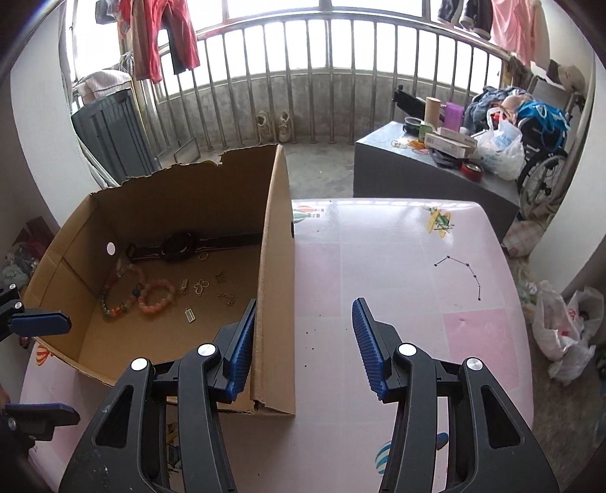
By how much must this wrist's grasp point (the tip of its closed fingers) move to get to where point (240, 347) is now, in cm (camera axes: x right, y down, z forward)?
(-2.9, 0.3, -4.7)

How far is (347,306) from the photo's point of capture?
0.225 meters

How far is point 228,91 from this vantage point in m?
1.377

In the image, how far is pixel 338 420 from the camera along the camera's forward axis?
0.494 ft

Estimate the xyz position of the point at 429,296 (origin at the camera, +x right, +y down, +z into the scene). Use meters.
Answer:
(0.129, 0.053, 0.225)

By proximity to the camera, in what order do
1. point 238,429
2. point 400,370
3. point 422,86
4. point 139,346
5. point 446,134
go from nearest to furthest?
point 400,370 < point 238,429 < point 139,346 < point 446,134 < point 422,86

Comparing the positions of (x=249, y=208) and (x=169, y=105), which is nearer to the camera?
(x=249, y=208)

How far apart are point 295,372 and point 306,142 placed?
1744 millimetres

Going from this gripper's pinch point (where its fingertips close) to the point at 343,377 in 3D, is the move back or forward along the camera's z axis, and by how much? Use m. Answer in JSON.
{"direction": "forward", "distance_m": 0.048}

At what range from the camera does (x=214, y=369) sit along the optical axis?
2.76 inches

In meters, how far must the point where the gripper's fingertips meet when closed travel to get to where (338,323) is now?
0.094

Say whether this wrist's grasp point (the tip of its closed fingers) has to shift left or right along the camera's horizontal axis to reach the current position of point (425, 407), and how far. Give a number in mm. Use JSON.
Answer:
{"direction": "right", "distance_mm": 32}

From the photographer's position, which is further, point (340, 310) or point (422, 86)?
point (422, 86)

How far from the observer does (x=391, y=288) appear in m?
0.238

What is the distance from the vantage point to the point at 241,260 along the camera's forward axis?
0.270m

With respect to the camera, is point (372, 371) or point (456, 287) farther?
point (456, 287)

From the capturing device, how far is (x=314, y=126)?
159.8cm

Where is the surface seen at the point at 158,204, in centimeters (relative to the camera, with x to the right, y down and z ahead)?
(-19.1, -5.3, 24.3)

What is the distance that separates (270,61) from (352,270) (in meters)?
1.645

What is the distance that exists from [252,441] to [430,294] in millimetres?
228

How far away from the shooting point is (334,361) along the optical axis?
7.36 inches

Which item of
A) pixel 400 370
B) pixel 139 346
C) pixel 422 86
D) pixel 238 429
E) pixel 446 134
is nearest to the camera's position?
pixel 400 370

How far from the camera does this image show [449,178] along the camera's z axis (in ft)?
1.859

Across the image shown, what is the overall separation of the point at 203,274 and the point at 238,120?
1.725m

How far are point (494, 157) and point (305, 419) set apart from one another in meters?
0.821

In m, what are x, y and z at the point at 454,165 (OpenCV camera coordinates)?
(0.438, -0.249, 0.579)
